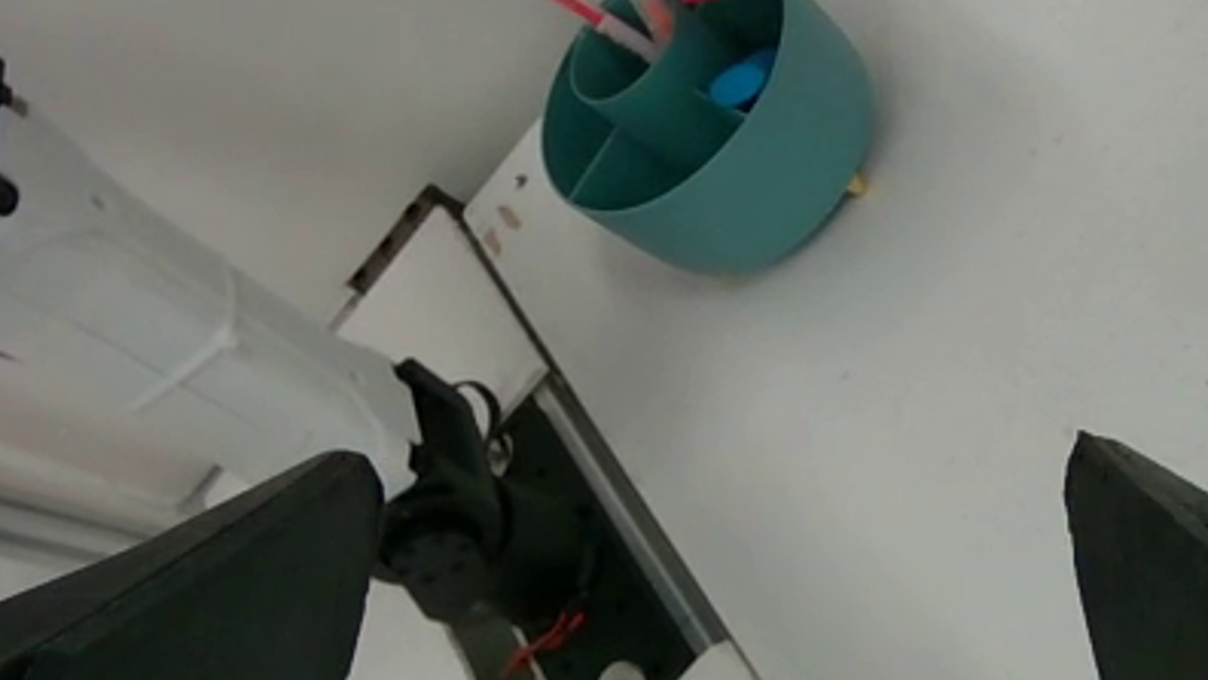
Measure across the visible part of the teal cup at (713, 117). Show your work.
Real size: about 13.6 cm
Edge pixels: (604, 226), (820, 11)
Apparent size = sqrt((820 - 604)^2 + (226 - 11)^2) = 305 px
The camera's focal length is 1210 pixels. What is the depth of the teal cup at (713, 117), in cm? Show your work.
Depth = focal length * real size / apparent size = 1210 * 13.6 / 305 = 54.0 cm
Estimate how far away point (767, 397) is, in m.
0.569
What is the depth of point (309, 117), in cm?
74.2
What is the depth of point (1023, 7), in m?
0.568
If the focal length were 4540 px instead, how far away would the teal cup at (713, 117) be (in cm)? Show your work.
Depth = focal length * real size / apparent size = 4540 * 13.6 / 305 = 202.4 cm
